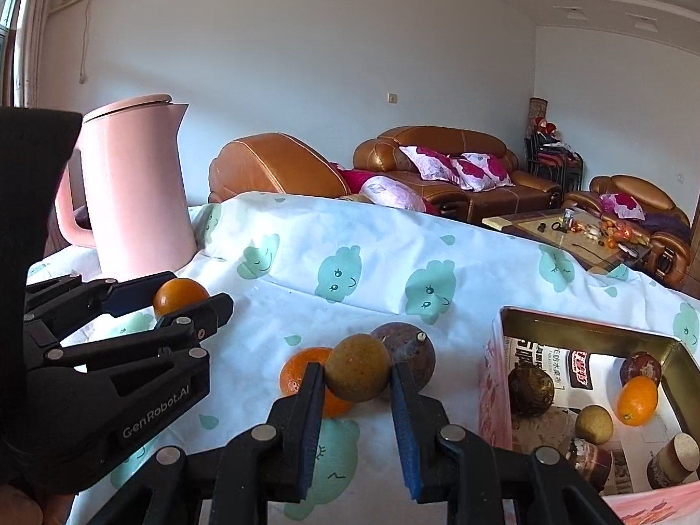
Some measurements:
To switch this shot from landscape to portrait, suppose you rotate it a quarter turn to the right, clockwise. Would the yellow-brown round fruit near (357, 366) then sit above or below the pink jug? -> below
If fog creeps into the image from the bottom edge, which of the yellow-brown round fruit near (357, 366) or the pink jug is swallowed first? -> the yellow-brown round fruit
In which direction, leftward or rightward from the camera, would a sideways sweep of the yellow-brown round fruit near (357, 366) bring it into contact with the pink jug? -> leftward
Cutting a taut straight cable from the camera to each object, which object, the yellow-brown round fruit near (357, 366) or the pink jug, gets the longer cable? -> the pink jug
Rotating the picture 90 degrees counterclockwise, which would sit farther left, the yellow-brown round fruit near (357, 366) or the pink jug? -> the pink jug
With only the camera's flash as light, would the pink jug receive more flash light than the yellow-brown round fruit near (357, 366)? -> no
